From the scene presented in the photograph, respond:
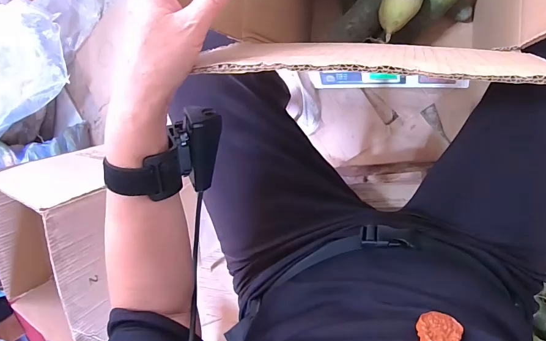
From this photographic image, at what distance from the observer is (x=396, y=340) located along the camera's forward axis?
241 millimetres

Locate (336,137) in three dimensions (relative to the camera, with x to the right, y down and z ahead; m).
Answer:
(0.141, -0.072, 0.825)

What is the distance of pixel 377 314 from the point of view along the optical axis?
0.278m

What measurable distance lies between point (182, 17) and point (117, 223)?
16.0cm

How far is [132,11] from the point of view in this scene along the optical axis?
245 millimetres

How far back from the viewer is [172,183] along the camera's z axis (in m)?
0.284

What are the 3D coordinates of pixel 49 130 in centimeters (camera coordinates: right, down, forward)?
(-87.2, -11.7, 124.8)

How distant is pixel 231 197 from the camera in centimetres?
43.0

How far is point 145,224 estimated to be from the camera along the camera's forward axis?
273 mm

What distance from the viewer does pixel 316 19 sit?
681mm

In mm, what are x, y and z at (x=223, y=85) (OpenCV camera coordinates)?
(-58, -93, 415)

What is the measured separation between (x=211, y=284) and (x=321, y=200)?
0.790 m

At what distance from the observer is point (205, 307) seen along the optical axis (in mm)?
1136

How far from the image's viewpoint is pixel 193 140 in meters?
0.309
